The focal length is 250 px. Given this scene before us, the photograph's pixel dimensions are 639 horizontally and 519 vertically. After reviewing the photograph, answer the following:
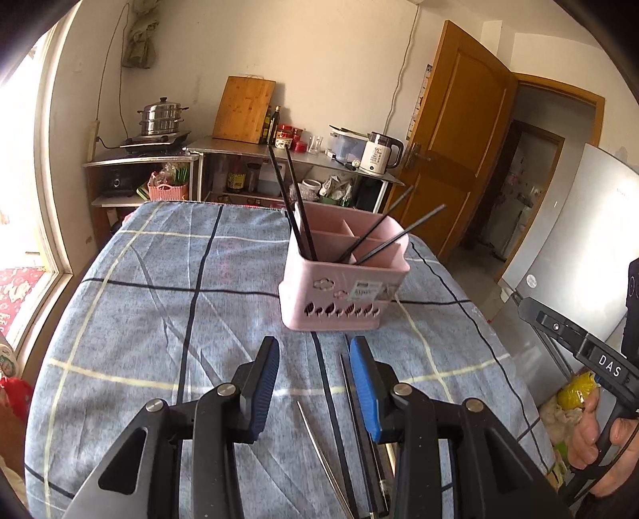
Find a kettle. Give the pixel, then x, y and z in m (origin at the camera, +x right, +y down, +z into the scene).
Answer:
(378,154), at (0.328, -0.669, 1.162)

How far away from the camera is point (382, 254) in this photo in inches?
12.94

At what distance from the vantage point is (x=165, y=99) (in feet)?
2.886

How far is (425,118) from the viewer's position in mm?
1125

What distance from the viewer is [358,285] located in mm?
294

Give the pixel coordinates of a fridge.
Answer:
(579, 240)

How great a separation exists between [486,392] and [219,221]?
1.964 ft

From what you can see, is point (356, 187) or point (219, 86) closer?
point (219, 86)

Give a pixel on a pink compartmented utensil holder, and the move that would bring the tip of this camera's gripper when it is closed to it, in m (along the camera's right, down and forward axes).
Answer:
(344, 288), offset (0.033, -0.025, 0.164)

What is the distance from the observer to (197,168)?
1032mm

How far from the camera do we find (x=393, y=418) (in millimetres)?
65

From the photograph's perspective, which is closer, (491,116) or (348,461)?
(348,461)

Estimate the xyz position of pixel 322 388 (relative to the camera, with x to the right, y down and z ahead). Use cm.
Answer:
(0.7, 12.4, 26.1)

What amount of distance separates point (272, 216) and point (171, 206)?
0.839ft

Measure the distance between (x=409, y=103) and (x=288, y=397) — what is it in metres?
1.917

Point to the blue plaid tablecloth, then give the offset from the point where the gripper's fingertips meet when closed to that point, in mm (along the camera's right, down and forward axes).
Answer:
(160, 300), offset (-217, -6, 161)

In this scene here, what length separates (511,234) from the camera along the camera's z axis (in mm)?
2985

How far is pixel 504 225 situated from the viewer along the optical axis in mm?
2869

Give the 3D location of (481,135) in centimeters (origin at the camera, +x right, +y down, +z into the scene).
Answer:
(114.5, -100.1, 120.3)

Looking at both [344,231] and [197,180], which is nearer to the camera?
[344,231]

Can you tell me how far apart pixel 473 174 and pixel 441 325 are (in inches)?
63.20
